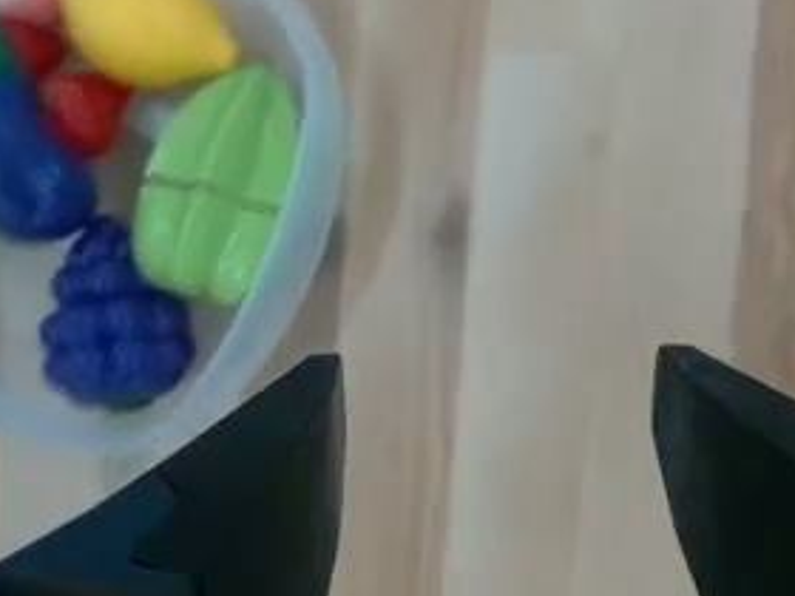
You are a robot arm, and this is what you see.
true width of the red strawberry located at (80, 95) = 2.9 cm
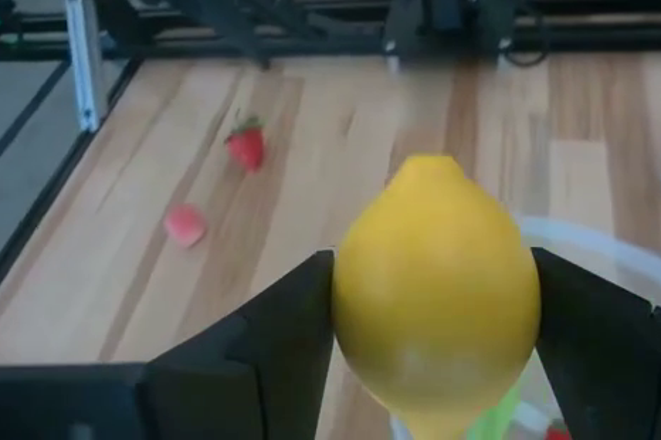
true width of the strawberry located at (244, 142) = 3.2 cm
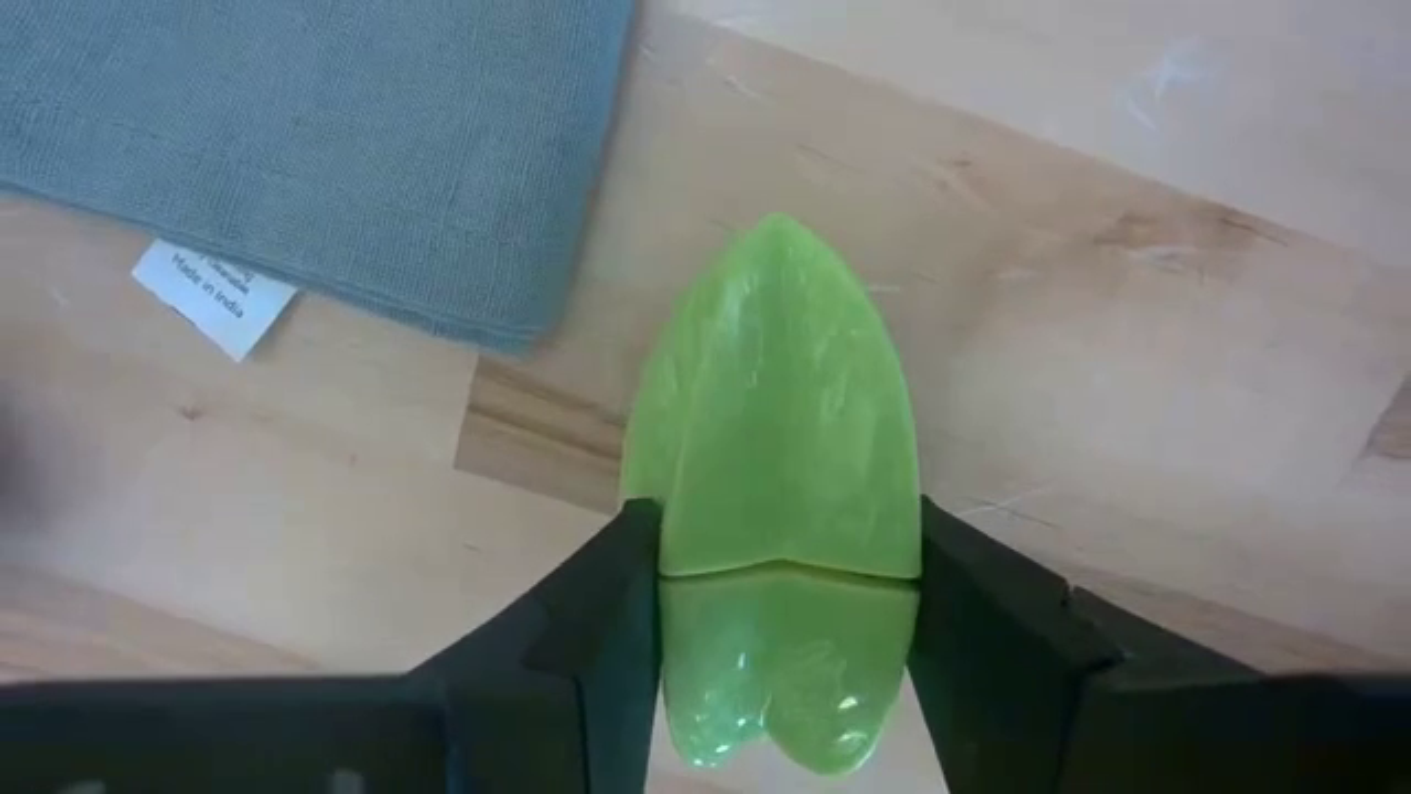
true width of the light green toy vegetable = 4.3 cm
